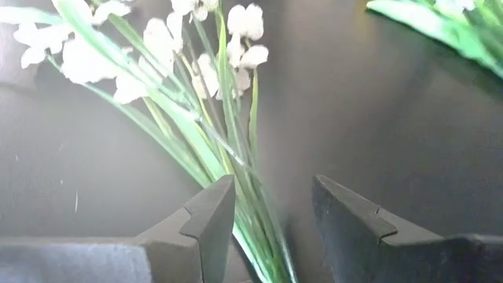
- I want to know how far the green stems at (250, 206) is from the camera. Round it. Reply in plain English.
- The camera depth at the green stems at (250, 206) is 12 centimetres.
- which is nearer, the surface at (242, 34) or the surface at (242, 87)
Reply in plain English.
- In the depth comparison of the surface at (242, 34) and the surface at (242, 87), the closer one is the surface at (242, 87).
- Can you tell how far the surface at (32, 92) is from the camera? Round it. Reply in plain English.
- The surface at (32, 92) appears at a camera distance of 14 centimetres.
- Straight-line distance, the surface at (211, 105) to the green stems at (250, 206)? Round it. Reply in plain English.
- In the real scene, the surface at (211, 105) and the green stems at (250, 206) are separated by 6 centimetres, point to point.
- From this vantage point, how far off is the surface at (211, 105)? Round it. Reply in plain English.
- Looking through the camera, the surface at (211, 105) is about 15 centimetres away.
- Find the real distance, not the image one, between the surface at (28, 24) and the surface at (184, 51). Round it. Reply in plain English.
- The segment joining the surface at (28, 24) and the surface at (184, 51) has a length of 10 centimetres.
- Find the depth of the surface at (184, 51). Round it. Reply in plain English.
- The distance between the lens and the surface at (184, 51) is 17 centimetres.
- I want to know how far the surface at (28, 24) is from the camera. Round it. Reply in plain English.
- Seen from the camera, the surface at (28, 24) lies at a depth of 16 centimetres.
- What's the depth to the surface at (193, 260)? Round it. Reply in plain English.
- The range from the camera to the surface at (193, 260) is 5 centimetres.
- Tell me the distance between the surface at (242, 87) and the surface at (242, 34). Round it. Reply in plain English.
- The segment joining the surface at (242, 87) and the surface at (242, 34) has a length of 5 centimetres.
